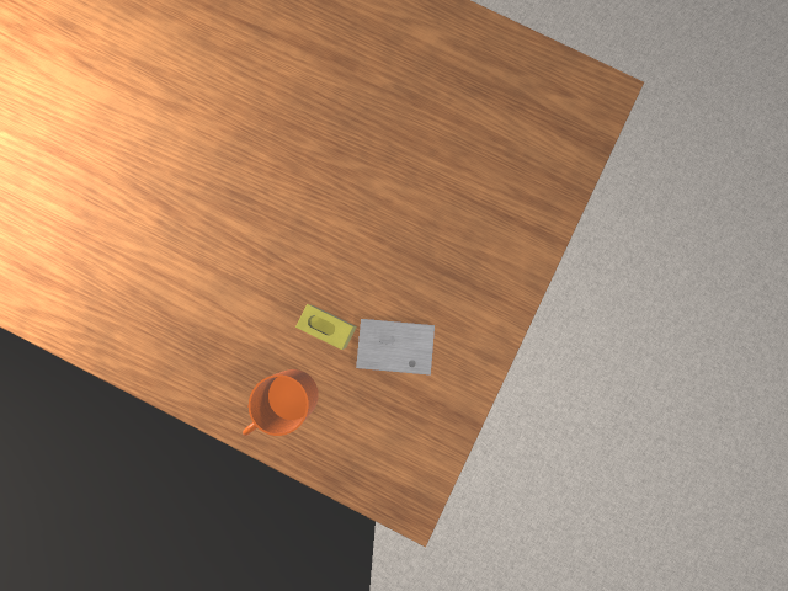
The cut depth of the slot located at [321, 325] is 2 centimetres.
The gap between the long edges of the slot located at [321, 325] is 2 centimetres.
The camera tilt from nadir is 5°.
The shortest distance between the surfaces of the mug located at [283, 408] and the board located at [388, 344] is 7 centimetres.
